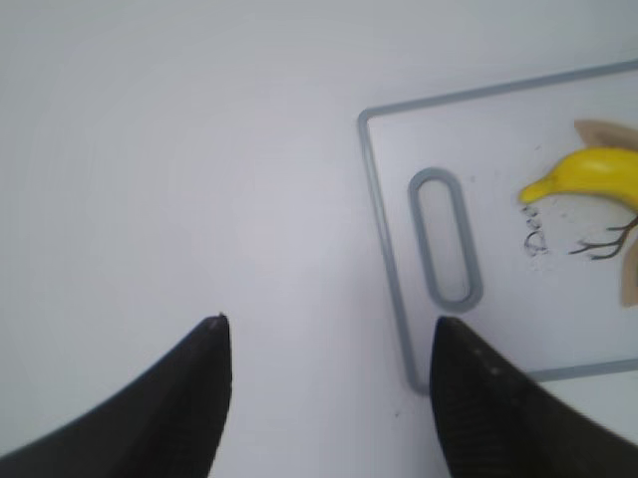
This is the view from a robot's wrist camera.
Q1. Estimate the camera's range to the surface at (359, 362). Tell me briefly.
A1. 36.9 centimeters or so.

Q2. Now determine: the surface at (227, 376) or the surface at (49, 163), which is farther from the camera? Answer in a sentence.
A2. That would be the surface at (49, 163).

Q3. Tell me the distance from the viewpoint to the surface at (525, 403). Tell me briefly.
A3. Roughly 8.1 centimeters from the viewpoint.

